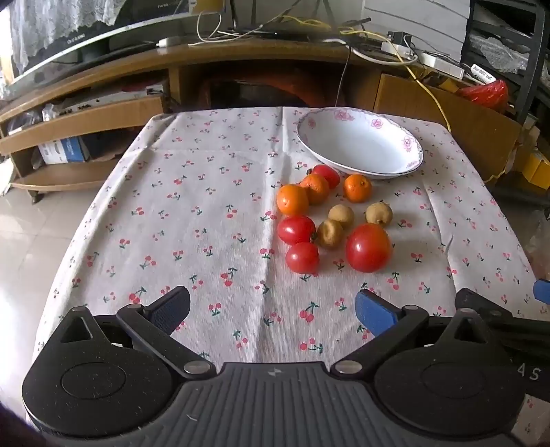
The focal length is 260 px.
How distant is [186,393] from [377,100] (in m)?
0.54

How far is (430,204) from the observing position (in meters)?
0.28

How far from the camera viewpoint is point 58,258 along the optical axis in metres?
0.53

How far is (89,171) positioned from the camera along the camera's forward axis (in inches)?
22.60

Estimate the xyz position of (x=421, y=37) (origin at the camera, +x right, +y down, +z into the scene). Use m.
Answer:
(0.489, -0.641, 0.556)

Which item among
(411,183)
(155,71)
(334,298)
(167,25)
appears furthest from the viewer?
(167,25)

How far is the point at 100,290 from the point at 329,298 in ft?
0.71

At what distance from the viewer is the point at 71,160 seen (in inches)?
23.32

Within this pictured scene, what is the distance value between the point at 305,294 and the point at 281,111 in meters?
0.35

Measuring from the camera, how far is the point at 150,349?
6.6 cm

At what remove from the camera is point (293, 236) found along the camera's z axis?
229mm

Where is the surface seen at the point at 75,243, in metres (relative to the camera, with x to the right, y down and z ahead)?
(-0.231, 0.014, 0.233)

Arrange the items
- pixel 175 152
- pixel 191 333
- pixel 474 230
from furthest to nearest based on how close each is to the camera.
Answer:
pixel 175 152
pixel 474 230
pixel 191 333

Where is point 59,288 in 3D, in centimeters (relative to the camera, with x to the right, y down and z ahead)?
(-22.7, 6.0, 19.6)

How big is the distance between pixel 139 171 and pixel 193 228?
14.2cm

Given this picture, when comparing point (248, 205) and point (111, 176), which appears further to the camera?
point (111, 176)

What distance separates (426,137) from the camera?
39.4cm

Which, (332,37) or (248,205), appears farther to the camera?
(332,37)

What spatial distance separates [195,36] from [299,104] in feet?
1.42

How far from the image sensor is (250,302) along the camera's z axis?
0.682 feet

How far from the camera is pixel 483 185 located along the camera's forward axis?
12.21 inches

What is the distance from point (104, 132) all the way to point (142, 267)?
0.65 metres
